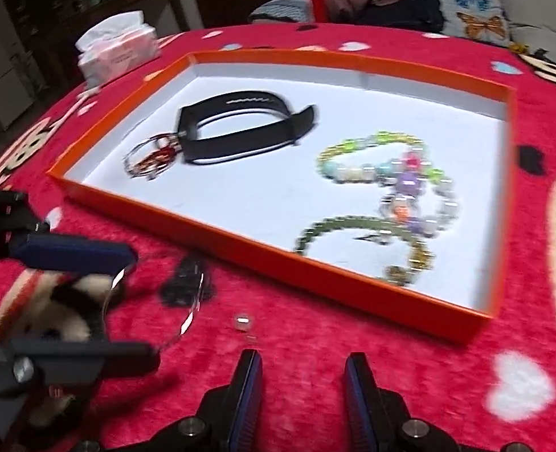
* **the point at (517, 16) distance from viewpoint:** 1094 mm
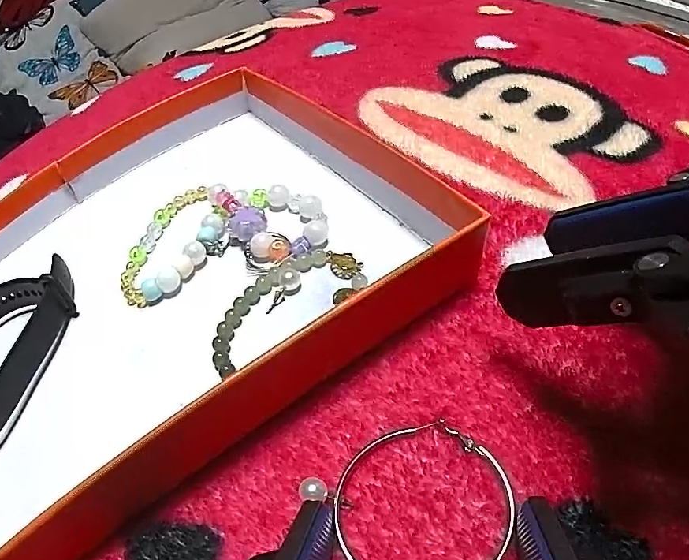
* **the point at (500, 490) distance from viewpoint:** 118 mm
